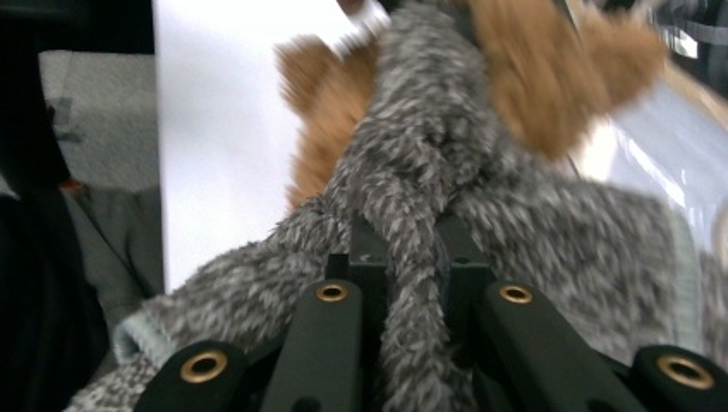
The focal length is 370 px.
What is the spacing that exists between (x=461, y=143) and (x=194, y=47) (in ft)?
1.202

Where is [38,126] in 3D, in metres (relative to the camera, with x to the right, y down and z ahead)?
(-0.359, -0.088, 0.409)

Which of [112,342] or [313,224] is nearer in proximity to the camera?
[313,224]

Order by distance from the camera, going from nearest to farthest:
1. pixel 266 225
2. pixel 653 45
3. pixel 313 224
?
1. pixel 313 224
2. pixel 653 45
3. pixel 266 225

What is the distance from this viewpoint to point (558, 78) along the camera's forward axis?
0.105 meters

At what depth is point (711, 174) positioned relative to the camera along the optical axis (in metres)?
0.319

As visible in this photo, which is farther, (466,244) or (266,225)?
(266,225)

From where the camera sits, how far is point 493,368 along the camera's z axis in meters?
0.063

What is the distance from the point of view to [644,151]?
12.99 inches

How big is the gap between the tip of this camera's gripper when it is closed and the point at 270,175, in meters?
0.185

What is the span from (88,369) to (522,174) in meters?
0.330

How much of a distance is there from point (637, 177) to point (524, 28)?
0.274 metres

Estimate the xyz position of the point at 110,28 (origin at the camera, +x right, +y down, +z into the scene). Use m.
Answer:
(-0.747, -0.525, 1.092)

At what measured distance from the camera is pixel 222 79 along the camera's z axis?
343 millimetres

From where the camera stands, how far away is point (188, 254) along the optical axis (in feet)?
0.763

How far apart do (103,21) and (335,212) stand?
1343 mm

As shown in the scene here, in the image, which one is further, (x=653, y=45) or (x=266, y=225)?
(x=266, y=225)

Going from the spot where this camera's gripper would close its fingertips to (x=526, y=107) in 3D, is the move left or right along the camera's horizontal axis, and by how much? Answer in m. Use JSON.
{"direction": "right", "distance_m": 0.037}

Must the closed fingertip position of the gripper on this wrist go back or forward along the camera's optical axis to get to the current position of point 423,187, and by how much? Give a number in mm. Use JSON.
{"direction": "back", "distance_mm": 24}

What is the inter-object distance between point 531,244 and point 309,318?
0.187ft

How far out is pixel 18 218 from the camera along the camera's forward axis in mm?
310

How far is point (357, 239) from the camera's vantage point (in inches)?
3.21

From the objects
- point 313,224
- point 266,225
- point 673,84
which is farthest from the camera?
point 673,84

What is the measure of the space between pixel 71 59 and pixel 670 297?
1.868 m

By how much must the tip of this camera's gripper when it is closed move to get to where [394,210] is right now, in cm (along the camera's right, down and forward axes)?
(-0.2, -0.6, -2.9)

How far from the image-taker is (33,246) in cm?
29.5

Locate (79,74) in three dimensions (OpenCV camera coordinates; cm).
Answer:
(-104.3, -48.3, 135.9)
